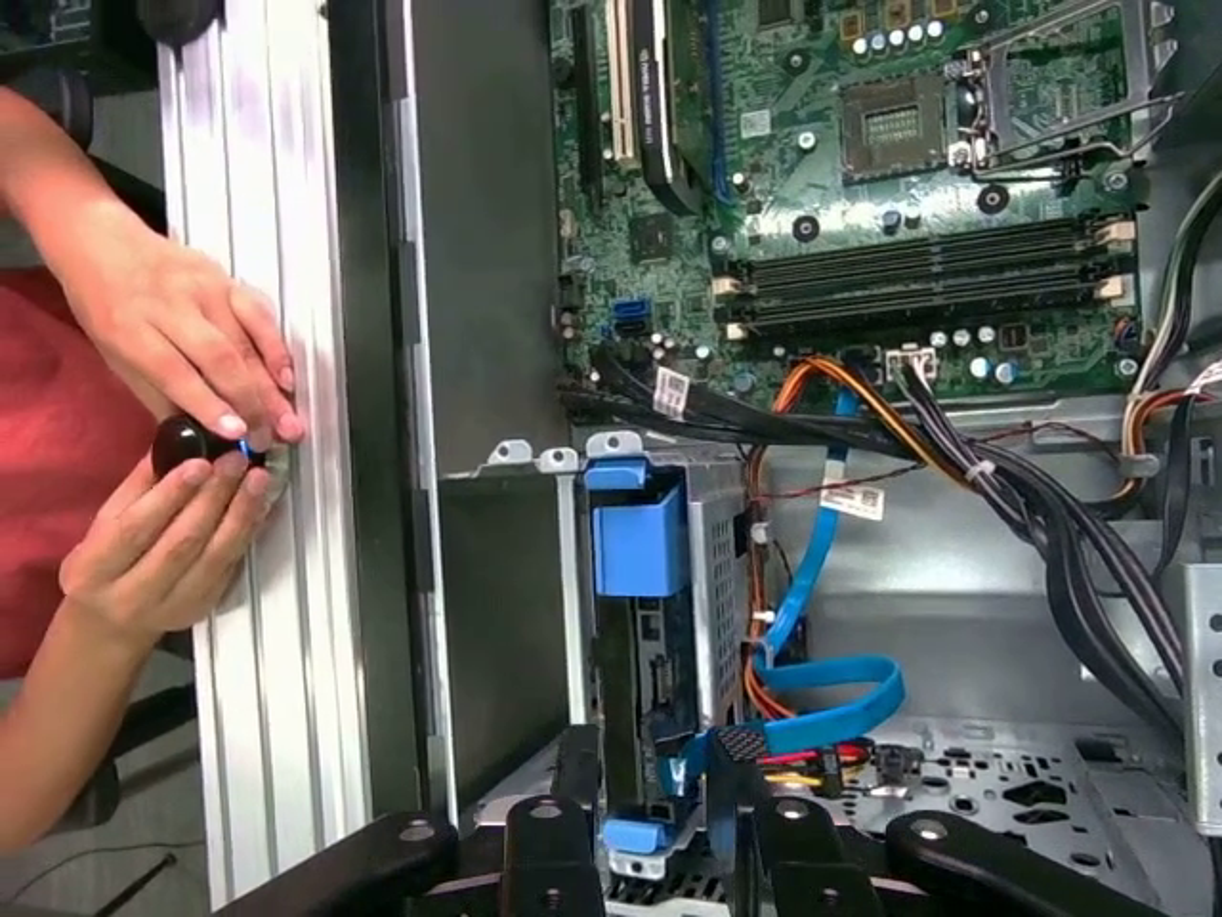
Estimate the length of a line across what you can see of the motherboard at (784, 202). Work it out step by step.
Actual size ≈ 24.9 cm
Edge pixels: (560, 202), (1140, 202)
Size in pixels = 1140 − 560 = 580 px
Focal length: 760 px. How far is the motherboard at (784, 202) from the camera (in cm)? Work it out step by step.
Distance = focal length × actual size / size in pixels = 760 × 24.9 / 580 = 32.6 cm
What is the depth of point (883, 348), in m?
0.319
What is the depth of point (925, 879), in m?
0.104
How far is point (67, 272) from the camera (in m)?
0.434
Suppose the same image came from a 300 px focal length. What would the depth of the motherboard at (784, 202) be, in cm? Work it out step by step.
Distance = focal length × actual size / size in pixels = 300 × 24.9 / 580 = 12.9 cm
